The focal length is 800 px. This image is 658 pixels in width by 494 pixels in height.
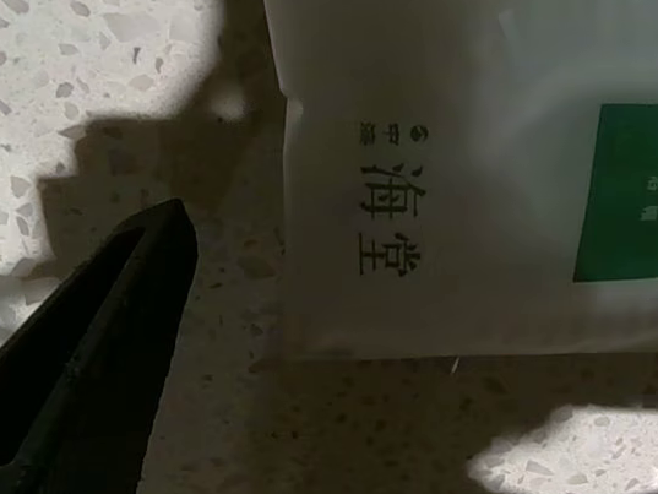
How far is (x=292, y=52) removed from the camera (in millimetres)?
118

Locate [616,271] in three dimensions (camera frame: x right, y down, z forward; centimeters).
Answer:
(4.6, 0.4, 12.5)

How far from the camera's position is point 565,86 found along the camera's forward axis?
11.2 cm

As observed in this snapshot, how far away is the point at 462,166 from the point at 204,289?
0.172ft

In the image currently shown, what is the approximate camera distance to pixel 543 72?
112mm

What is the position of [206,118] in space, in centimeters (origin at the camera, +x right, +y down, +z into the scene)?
(-1.9, -2.0, 12.9)

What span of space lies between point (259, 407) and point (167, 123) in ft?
0.188

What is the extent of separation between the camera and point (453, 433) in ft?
0.500

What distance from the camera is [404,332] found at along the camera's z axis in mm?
137

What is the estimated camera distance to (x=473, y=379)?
0.146 meters

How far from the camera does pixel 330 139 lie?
0.399ft

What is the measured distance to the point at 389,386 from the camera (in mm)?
149

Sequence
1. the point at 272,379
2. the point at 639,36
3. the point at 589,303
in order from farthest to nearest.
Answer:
the point at 272,379 → the point at 589,303 → the point at 639,36

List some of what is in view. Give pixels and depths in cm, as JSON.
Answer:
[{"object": "short frosted sachet", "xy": [496, 141], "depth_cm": 11.7}]

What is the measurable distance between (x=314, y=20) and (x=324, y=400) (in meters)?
0.072

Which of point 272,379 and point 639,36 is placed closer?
point 639,36

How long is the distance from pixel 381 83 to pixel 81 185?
5.4cm

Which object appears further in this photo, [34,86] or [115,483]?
[34,86]
